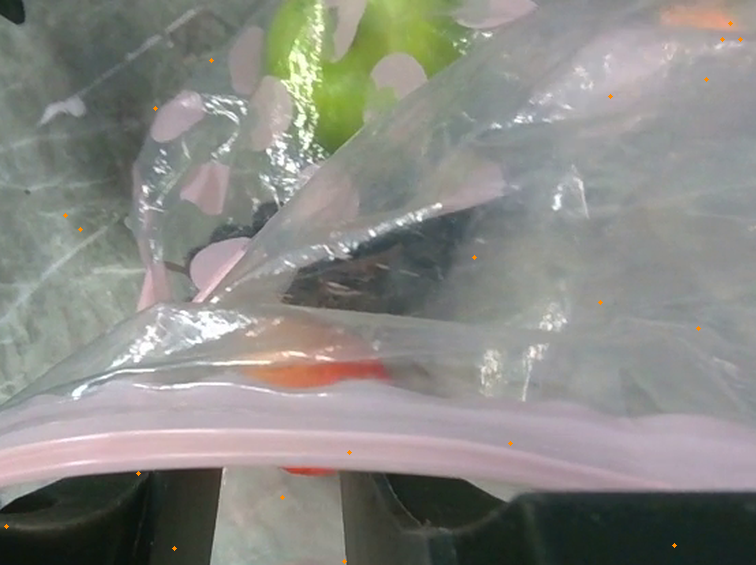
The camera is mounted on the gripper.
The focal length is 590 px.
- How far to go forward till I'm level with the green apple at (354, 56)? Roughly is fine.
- Approximately 5 inches.
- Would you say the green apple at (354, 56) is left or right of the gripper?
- That's right.
